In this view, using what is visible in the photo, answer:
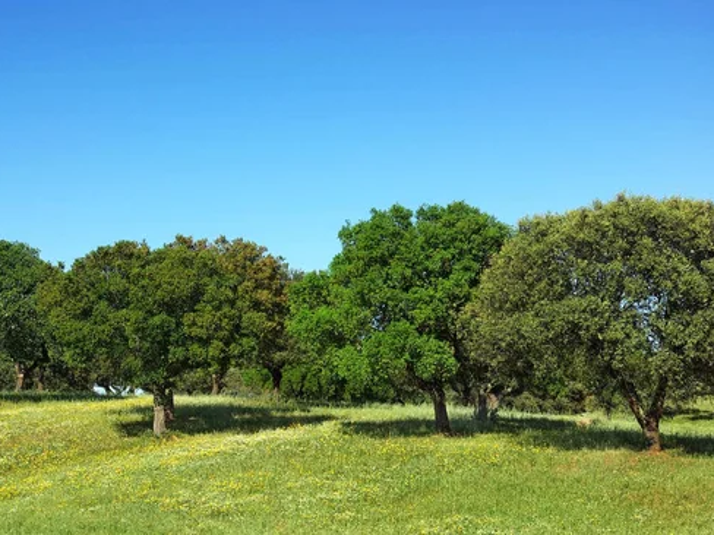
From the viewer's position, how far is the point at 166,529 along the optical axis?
69.6 feet

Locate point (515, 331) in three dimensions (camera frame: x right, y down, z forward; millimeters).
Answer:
(7446, 2994, 31035)

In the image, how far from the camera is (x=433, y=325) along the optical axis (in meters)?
36.1

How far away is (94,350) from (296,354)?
85.0ft

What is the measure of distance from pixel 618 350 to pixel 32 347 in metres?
52.3

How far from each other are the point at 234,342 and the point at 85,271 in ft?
38.2

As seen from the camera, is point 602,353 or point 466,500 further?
point 602,353

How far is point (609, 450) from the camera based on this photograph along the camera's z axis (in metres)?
30.9

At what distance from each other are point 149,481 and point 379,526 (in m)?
11.9

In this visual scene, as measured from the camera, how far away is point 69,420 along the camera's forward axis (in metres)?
46.1

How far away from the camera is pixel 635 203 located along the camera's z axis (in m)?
30.1

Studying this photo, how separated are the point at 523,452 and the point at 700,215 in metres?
13.3

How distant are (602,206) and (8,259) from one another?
5087cm

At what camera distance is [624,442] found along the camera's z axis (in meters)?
34.2

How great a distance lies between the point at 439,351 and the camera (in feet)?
115

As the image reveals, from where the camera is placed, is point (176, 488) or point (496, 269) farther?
point (496, 269)

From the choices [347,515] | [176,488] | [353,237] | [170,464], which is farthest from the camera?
[353,237]

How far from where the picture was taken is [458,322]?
3523cm

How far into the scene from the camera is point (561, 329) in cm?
2930

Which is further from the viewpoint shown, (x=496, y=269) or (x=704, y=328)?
(x=496, y=269)

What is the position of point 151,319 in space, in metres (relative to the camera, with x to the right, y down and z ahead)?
(-12.73, 3.22, 39.90)

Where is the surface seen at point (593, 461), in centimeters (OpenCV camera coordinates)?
(1025, 843, 2884)

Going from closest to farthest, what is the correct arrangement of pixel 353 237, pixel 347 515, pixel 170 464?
pixel 347 515 → pixel 170 464 → pixel 353 237
